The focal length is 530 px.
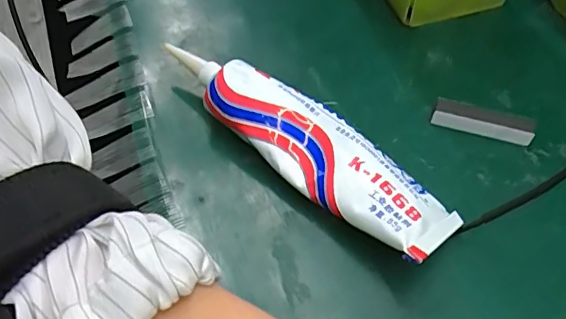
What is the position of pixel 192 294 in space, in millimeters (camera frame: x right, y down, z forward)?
(-23, 34, 133)

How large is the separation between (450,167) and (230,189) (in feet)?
0.37

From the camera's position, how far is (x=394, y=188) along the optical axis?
23.5 centimetres

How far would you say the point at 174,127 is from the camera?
0.948ft

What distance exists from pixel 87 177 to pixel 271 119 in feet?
0.39

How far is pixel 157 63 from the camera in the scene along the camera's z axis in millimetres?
312

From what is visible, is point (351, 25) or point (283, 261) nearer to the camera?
point (283, 261)

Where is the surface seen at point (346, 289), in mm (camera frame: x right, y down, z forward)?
(28, 57, 232)

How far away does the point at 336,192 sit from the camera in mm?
237

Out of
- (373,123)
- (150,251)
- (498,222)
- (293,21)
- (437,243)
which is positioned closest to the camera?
(150,251)

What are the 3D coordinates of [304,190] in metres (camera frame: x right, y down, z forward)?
(0.010, 0.015, 0.247)

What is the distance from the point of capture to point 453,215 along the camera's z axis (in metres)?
0.25

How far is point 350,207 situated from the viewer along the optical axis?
23.0 cm

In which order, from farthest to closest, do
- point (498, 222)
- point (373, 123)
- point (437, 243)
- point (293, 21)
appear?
1. point (293, 21)
2. point (373, 123)
3. point (498, 222)
4. point (437, 243)

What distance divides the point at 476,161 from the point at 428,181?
31 millimetres

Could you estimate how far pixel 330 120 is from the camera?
10.14 inches

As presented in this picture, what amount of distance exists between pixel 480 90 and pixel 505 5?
0.258 ft

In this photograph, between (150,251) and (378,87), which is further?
(378,87)

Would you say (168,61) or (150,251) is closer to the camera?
(150,251)

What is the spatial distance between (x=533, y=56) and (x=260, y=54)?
0.537 ft

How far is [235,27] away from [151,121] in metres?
0.09

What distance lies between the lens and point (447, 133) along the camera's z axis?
285 millimetres

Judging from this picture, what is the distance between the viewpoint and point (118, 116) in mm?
291
